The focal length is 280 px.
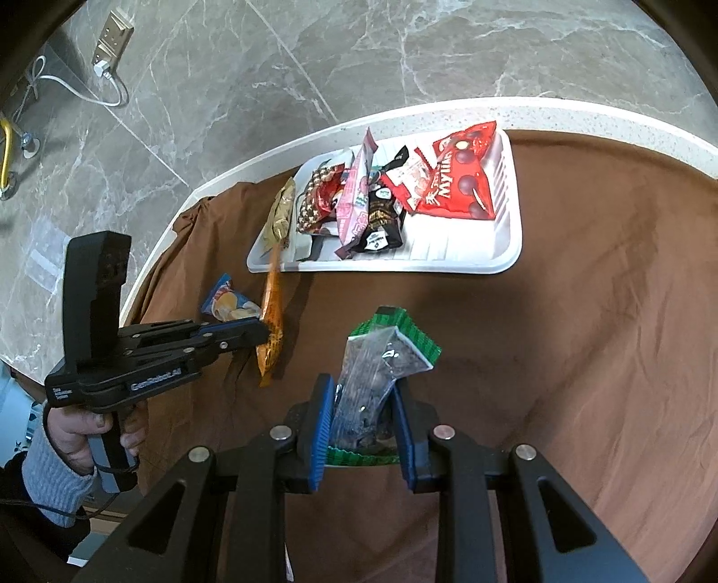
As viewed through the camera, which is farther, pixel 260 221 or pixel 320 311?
pixel 260 221

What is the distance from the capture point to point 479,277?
195mm

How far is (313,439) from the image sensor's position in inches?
3.05

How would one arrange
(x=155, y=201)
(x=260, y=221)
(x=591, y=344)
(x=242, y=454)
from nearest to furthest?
(x=242, y=454) < (x=591, y=344) < (x=260, y=221) < (x=155, y=201)

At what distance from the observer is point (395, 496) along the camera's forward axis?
15.0 centimetres

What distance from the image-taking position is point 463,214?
0.711 ft

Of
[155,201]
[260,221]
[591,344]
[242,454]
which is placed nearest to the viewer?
[242,454]

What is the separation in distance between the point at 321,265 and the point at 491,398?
17.0 cm

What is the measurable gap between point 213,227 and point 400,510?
0.524 meters

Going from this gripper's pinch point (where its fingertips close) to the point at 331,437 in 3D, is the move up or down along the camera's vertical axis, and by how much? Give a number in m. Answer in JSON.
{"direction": "down", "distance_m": 0.019}

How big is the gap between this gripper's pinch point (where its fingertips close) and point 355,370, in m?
0.019

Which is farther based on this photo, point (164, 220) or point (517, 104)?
point (164, 220)

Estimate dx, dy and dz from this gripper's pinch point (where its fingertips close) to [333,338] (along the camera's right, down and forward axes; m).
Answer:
(-0.024, -0.010, 0.101)

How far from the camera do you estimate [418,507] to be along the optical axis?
0.140 m

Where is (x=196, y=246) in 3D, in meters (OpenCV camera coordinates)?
(-0.332, -0.124, 0.475)

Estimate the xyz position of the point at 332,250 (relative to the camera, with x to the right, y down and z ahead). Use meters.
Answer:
(-0.028, -0.057, 0.272)

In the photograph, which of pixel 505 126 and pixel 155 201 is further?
pixel 155 201

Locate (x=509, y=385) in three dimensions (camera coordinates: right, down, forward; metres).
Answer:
(0.095, 0.050, 0.153)

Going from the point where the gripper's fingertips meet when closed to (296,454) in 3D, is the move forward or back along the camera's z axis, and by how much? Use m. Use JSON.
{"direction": "back", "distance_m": 0.056}

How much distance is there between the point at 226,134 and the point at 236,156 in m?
0.055

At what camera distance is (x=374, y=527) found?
14.3cm

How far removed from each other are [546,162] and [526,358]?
208 millimetres

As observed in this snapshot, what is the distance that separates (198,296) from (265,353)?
9.44 inches

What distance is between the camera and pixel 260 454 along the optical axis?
6.7 cm

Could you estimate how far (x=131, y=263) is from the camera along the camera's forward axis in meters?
0.461

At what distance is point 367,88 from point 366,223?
0.634ft

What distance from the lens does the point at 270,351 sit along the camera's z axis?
0.222 metres
